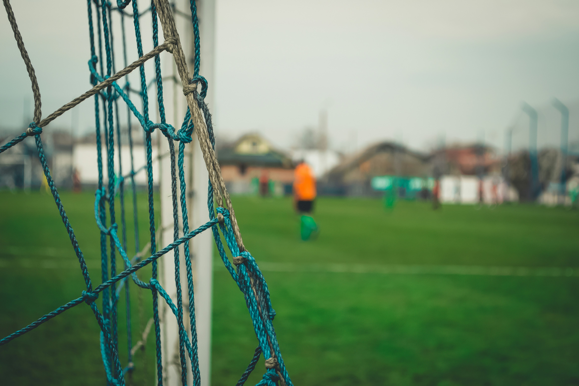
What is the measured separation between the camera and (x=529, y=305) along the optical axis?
401cm

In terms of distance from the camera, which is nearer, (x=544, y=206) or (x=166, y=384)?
(x=166, y=384)

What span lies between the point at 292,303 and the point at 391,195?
1561cm

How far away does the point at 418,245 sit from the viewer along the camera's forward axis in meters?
7.80

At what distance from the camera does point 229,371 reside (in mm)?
2506

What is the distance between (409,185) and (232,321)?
114ft

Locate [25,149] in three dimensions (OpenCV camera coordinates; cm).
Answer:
(-1649, -270, 2692)

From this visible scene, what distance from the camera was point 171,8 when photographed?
59.6 inches

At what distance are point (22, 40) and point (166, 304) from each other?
0.98 metres

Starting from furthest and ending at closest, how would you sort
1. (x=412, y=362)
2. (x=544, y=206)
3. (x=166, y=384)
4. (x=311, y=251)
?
(x=544, y=206) → (x=311, y=251) → (x=412, y=362) → (x=166, y=384)

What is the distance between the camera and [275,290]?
4340mm

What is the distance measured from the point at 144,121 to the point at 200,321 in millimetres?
853

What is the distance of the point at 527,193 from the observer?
2867cm

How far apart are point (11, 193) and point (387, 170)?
106 ft

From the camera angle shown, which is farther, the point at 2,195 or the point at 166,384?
the point at 2,195

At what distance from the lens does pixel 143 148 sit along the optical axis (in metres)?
1.94

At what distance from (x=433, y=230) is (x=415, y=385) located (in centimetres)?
843

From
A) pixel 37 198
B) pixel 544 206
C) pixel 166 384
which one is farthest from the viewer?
pixel 544 206

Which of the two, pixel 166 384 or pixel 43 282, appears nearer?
pixel 166 384

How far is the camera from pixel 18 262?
538cm

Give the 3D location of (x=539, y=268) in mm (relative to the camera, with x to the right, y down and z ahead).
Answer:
(3411, 1035, 5875)

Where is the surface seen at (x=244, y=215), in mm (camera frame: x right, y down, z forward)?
(-1410, 704, 13523)

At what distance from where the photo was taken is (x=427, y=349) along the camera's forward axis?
2.92 meters
